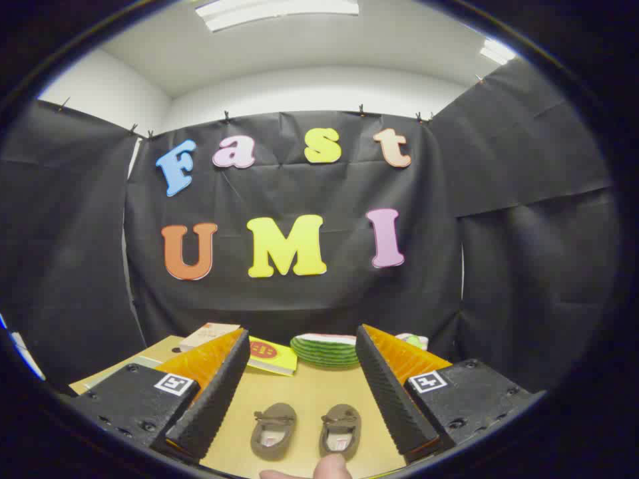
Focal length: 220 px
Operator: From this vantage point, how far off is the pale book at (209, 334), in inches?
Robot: around 25.6 inches
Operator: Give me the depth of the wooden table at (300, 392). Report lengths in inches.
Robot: around 18.9 inches
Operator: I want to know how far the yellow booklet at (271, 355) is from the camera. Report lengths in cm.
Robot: around 63.1 centimeters
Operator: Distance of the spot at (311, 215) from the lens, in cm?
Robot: around 95.0 centimeters
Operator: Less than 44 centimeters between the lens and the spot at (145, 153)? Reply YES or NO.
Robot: NO
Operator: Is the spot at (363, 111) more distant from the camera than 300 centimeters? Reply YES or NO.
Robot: NO
